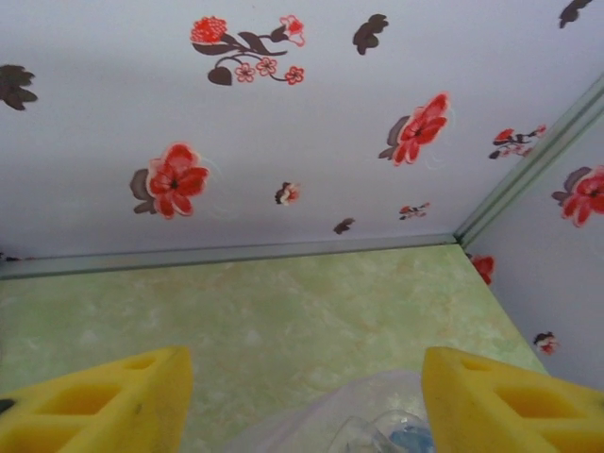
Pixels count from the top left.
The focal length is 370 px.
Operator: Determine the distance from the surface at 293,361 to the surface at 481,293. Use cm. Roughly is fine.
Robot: 40 cm.
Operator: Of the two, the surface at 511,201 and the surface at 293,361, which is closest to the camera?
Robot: The surface at 293,361.
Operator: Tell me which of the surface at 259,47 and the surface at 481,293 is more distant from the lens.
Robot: The surface at 481,293.
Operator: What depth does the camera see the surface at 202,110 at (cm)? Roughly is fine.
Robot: 39 cm.
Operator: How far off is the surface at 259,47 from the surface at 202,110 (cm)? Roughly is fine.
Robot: 9 cm.
